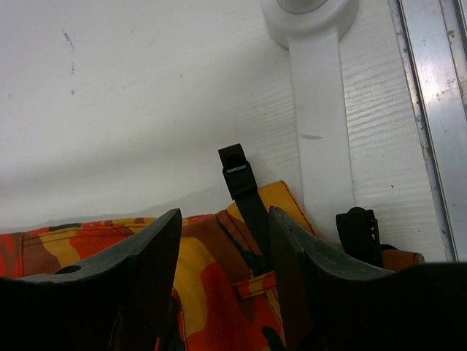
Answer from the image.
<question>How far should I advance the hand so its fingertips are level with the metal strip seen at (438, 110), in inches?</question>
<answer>Roughly 2.5 inches ahead of the tips.</answer>
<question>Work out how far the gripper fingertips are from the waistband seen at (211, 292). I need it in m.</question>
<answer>Around 0.059 metres, I'd say.</answer>
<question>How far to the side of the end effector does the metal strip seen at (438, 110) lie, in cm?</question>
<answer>It comes to 13.1 centimetres to the right.</answer>
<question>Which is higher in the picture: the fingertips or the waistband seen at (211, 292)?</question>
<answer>The fingertips are higher in the picture.</answer>
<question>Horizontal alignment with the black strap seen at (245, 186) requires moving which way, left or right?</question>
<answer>Right, as far as I can tell.</answer>
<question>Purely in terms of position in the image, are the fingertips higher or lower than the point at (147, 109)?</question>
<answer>The fingertips are lower in the image.</answer>
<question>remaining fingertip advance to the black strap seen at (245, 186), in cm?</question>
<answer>Approx. 2.4 centimetres.</answer>
